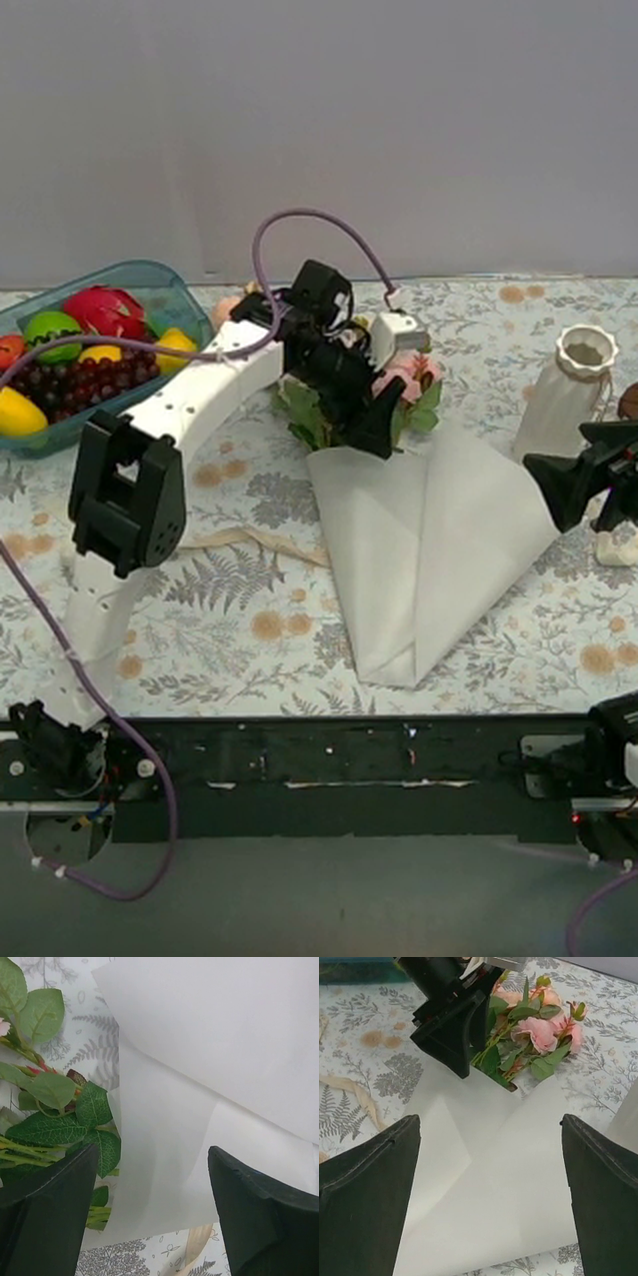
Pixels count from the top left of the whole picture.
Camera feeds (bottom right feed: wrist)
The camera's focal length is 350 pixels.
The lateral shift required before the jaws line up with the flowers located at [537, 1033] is 2.7 in to the right.
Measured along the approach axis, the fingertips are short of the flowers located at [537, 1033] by 12.5 in.
